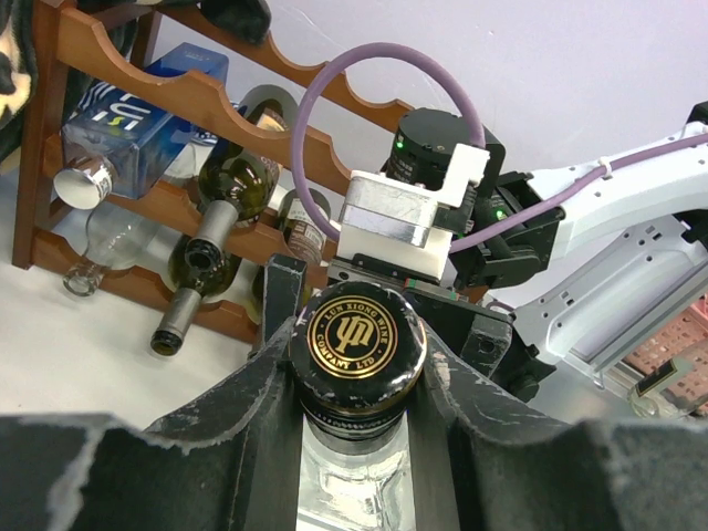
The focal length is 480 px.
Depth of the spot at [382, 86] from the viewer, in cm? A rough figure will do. 79
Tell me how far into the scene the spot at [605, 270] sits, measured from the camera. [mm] 486
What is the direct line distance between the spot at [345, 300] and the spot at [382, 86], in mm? 737
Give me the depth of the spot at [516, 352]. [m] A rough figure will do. 0.53
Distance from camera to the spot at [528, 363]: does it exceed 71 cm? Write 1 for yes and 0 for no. 0
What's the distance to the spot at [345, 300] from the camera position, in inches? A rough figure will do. 5
